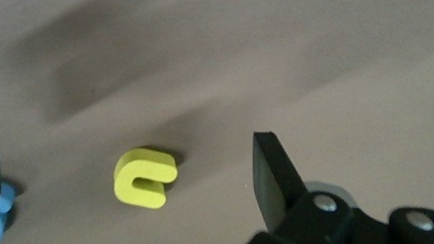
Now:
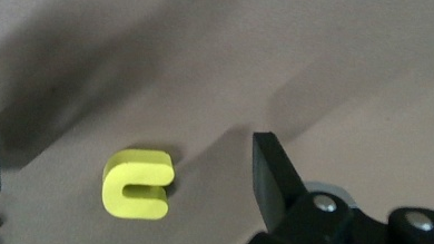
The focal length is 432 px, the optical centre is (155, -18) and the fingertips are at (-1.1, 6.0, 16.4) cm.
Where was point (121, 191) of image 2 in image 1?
[131, 183]
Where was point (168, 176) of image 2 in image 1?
[172, 175]
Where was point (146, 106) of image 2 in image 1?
[153, 102]
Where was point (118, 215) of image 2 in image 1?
[124, 202]
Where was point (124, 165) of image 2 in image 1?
[136, 162]
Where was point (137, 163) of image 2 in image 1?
[145, 162]
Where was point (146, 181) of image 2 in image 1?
[153, 176]
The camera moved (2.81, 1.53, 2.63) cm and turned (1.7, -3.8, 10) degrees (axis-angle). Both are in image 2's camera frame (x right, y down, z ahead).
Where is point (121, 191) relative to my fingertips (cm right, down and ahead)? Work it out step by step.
Match in image 1: (131, 183)
Lens distortion: small
With the camera's turn undone = (131, 183) rotated by (-1.7, 3.8, -10) degrees = (196, 198)
Shift in x = 196 - 121 = 75 px
Pixels from centre = 196 - 155 = 41 px
Depth = (focal length * move right - pixels from centre * move ahead) / shift = (432 * 2.81 - 41 * 2.63) / 75 = (1213.92 - 107.83) / 75 = 1106.09 / 75 = 14.7 cm
Right of the camera = (x - centre x) * depth / focal length = (121 - 155) * 14.7 / 432 = -1.2 cm
Down from the camera = (y - centre y) * depth / focal length = (191 - (-18)) * 14.7 / 432 = 7.1 cm
Offset = (right, down, depth) - fingertips = (-1.2, 7.1, 14.7) - (-1.1, 6.0, 16.4) = (-0.1, 1.1, -1.7) cm
Between the fingers? yes
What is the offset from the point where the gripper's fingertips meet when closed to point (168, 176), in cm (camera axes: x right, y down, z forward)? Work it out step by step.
Match in image 1: (172, 175)
Lens distortion: small
With the camera's turn undone = (172, 175) rotated by (-1.7, 3.8, -10) degrees = (236, 183)
Shift in x = 236 - 168 = 68 px
Pixels from centre = 236 - 155 = 81 px
Depth = (focal length * move right - pixels from centre * move ahead) / shift = (432 * 2.81 - 81 * 2.63) / 68 = (1213.92 - 213.03) / 68 = 1000.89 / 68 = 14.7 cm
Right of the camera = (x - centre x) * depth / focal length = (168 - 155) * 14.7 / 432 = 0.4 cm
Down from the camera = (y - centre y) * depth / focal length = (176 - (-18)) * 14.7 / 432 = 6.6 cm
Offset = (right, down, depth) - fingertips = (0.4, 6.6, 14.7) - (-1.1, 6.0, 16.4) = (1.5, 0.6, -1.7) cm
Between the fingers? yes
